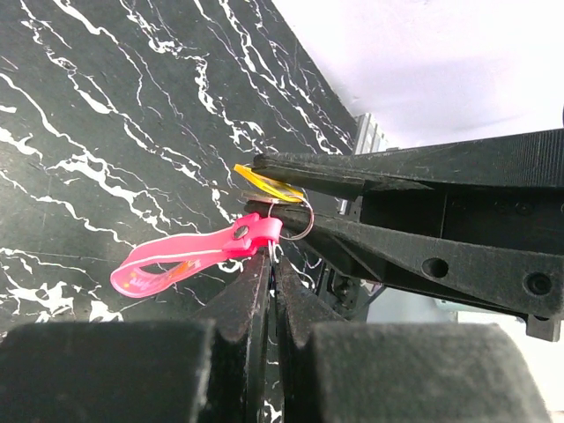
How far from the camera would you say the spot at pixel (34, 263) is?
The spot at pixel (34, 263) lies at roughly 0.238 m from the camera.
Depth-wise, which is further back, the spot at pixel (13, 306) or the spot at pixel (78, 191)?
From the camera's viewpoint, the farther of the spot at pixel (13, 306) and the spot at pixel (78, 191) is the spot at pixel (78, 191).
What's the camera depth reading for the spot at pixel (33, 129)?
As far as I can tell, the spot at pixel (33, 129) is 0.252 m from the camera.
